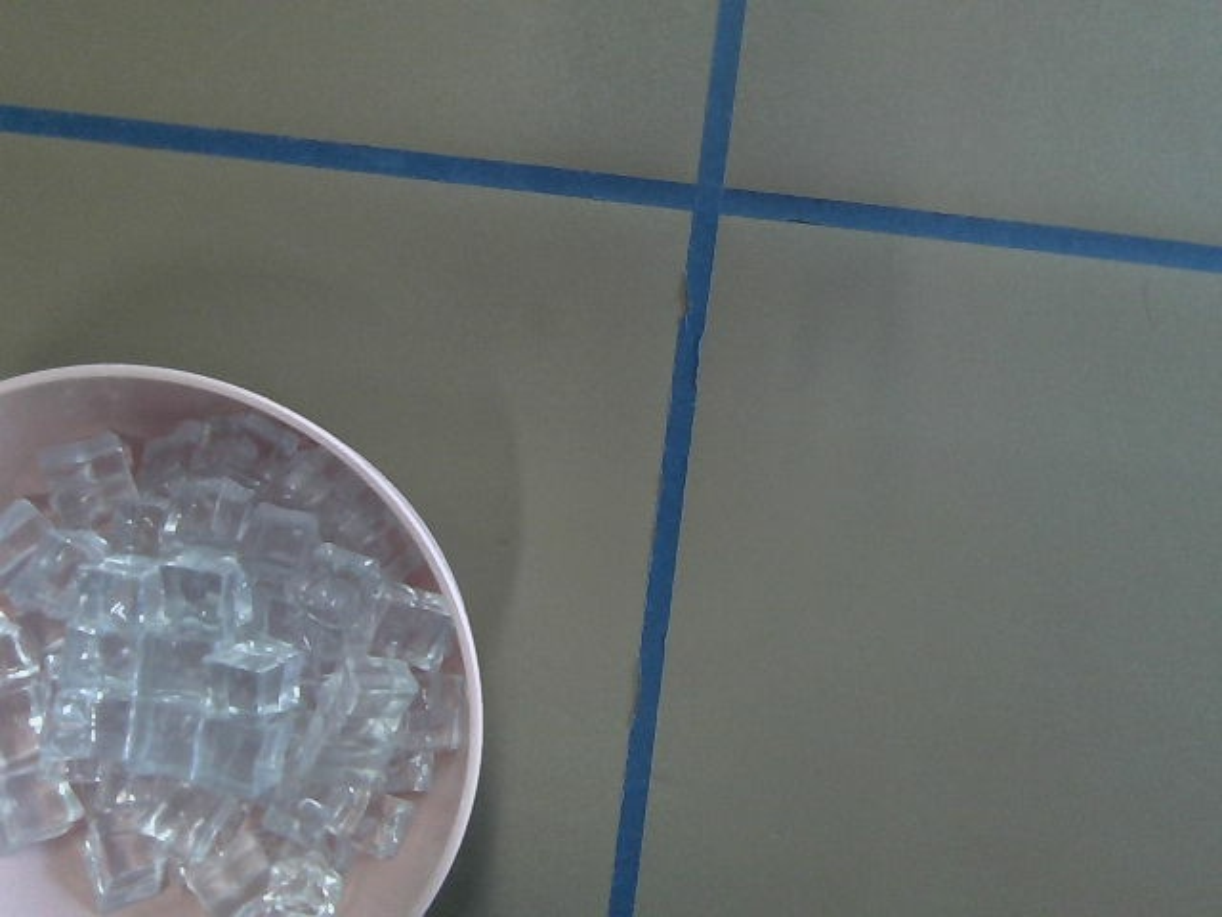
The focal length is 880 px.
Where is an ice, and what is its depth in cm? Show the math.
Position in the image: (252, 673)
Edges: (209, 676), (298, 676)
Span in pixels = 298 - 209 = 89 px
Actual span ≈ 3.0 cm
Depth = focal length * actual span / span in pixels = 880 * 3.0 / 89 = 29.7 cm
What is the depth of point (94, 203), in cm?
33.5
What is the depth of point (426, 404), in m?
0.341
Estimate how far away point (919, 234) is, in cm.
33.7
